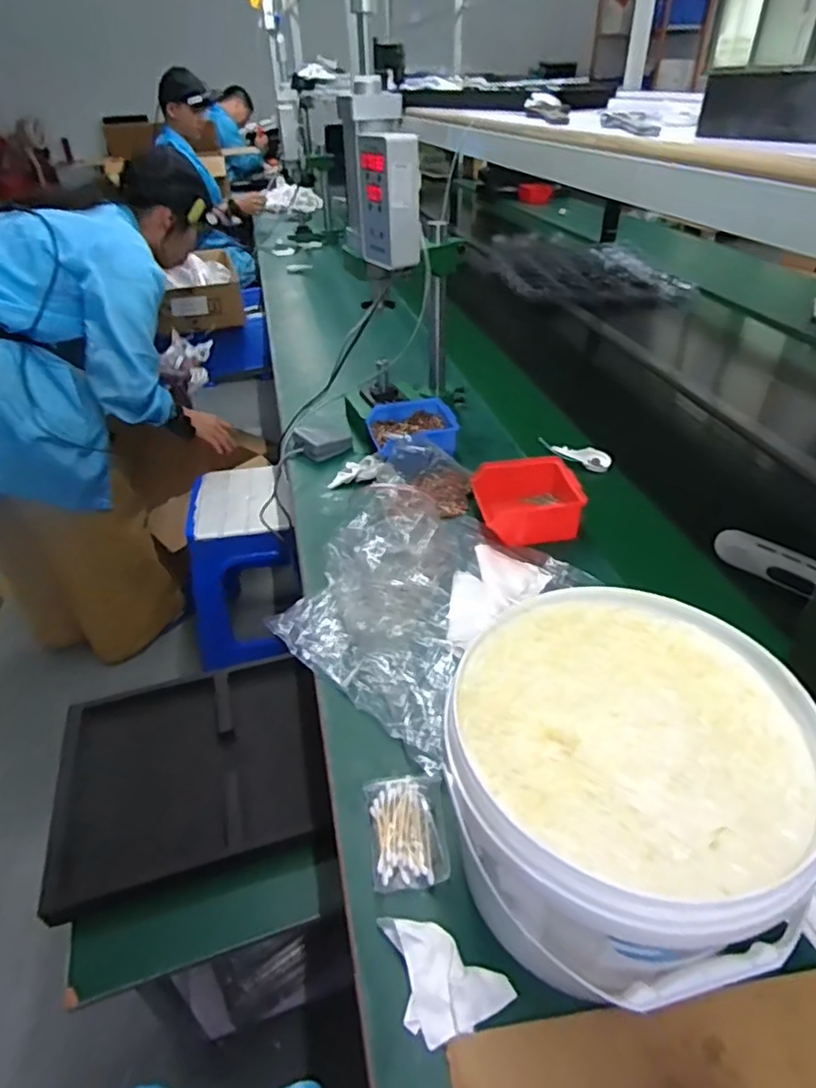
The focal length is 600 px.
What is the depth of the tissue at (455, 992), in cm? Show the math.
Endpoints: (386, 917), (469, 1033)
Actual size ~ 9.9 cm
Size in pixels = sqrt((469 - 386)**2 + (1033 - 917)**2) = 143 px
Distance from the camera = focal length * actual size / size in pixels = 600 * 9.9 / 143 = 41.5 cm
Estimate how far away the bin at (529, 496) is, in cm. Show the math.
Endpoints: (474, 501), (587, 501)
Actual size ~ 15.8 cm
Size in pixels = 587 - 474 = 113 px
Distance from the camera = focal length * actual size / size in pixels = 600 * 15.8 / 113 = 83.9 cm
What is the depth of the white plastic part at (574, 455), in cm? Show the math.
Endpoints: (539, 438), (611, 467)
Actual size ~ 12.7 cm
Size in pixels = sqrt((611 - 539)**2 + (467 - 438)**2) = 78 px
Distance from the camera = focal length * actual size / size in pixels = 600 * 12.7 / 78 = 97.7 cm
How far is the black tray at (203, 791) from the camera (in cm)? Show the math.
Endpoints: (50, 819), (324, 754)
Actual size ~ 38.1 cm
Size in pixels = sqrt((324 - 50)**2 + (819 - 754)**2) = 282 px
Distance from the camera = focal length * actual size / size in pixels = 600 * 38.1 / 282 = 81.1 cm
